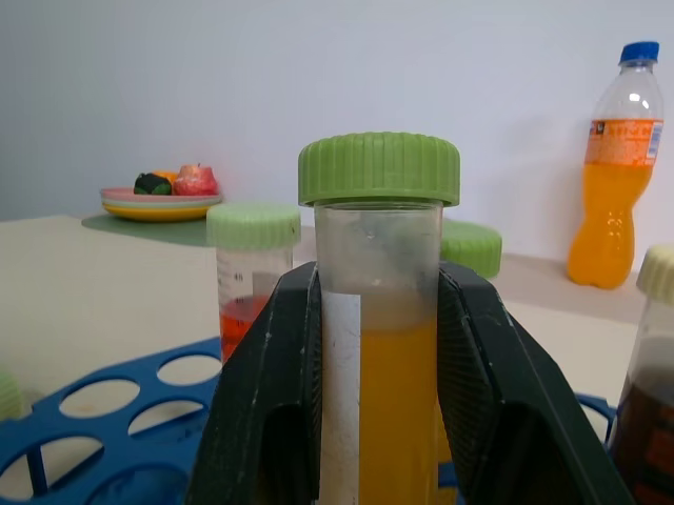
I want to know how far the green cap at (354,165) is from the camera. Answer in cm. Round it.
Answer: 7 centimetres
